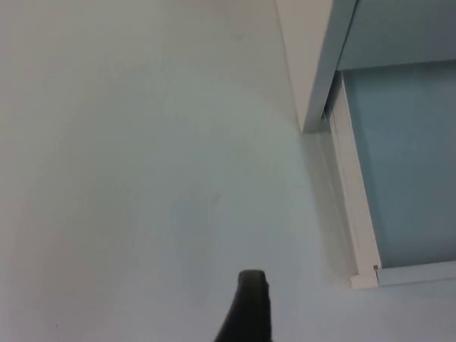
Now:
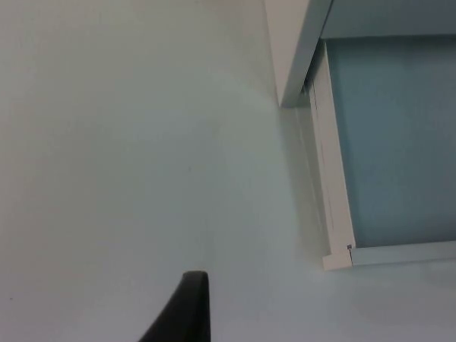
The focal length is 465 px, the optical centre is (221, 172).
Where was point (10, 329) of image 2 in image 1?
out of view
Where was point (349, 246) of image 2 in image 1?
[375, 267]
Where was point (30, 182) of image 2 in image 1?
[70, 214]
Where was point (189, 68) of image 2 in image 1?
[214, 100]
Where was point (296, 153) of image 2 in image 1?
[320, 176]
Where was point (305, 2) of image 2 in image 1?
[320, 39]
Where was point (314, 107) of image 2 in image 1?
[334, 132]
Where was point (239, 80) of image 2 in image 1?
[262, 109]
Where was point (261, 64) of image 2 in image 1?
[281, 93]
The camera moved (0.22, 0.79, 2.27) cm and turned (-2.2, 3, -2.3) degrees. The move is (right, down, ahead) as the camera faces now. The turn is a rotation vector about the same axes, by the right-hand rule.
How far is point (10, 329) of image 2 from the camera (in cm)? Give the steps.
In image 1: out of view, so can't triangulate
Depth ≈ 36.0 cm
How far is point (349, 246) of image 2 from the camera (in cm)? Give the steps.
In image 1: (375, 267)
Lens distortion: small
Corrected for the turn = (375, 267) rotated by (2.2, -3, 2.3) degrees = (344, 253)
Disparity in y = 253 - 246 = 7 px, too small to triangulate
Depth ≈ 33.7 cm
